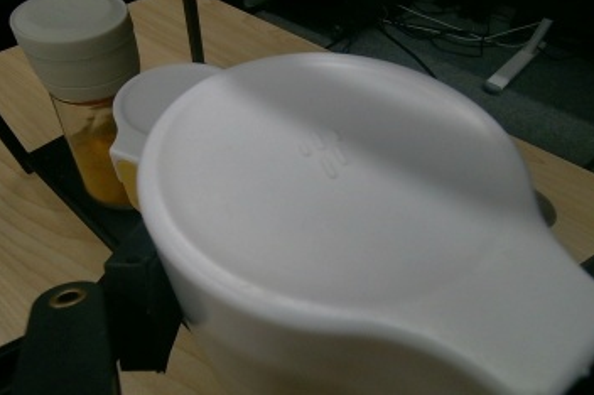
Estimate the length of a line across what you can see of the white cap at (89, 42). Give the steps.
Real size ≈ 5.2 cm
Opposite edges: (27, 55), (133, 34)
Size in the image = sqrt((133 - 27)^2 + (55 - 34)^2) = 108 px
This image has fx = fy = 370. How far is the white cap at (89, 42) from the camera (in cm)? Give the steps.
Depth = focal length * real size / size in the image = 370 * 5.2 / 108 = 17.8 cm
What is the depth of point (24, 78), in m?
0.400
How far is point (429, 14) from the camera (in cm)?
186.4
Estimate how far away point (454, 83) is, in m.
1.501
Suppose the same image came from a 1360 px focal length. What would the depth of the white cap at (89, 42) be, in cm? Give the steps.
Depth = focal length * real size / size in the image = 1360 * 5.2 / 108 = 65.5 cm
